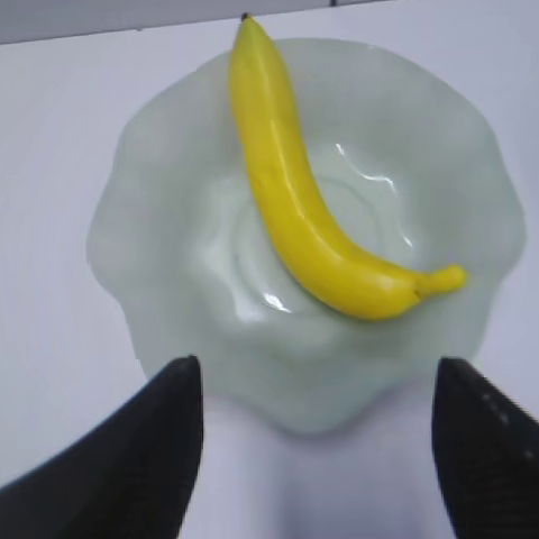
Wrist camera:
Input: What is the remaining forward travel for the fingers to reach the banana? (Unit: inches) Leave out the unit.
Output: 6.1
Input: Would a move to the left bring the gripper in line with the banana? (yes/no)
Output: no
